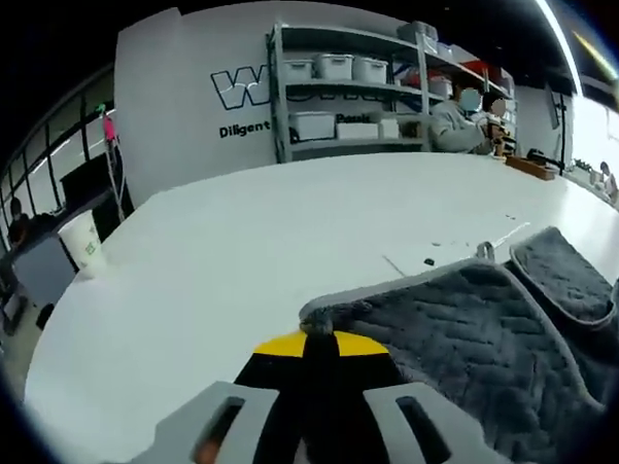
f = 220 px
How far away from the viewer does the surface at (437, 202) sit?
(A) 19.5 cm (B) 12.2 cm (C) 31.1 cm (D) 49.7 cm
C
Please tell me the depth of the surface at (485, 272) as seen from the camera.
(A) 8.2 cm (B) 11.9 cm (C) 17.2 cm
B
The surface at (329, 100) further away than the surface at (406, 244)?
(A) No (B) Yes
B
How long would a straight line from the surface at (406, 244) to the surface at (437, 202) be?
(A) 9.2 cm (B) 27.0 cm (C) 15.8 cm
C
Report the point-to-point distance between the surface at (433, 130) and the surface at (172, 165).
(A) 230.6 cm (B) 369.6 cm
A
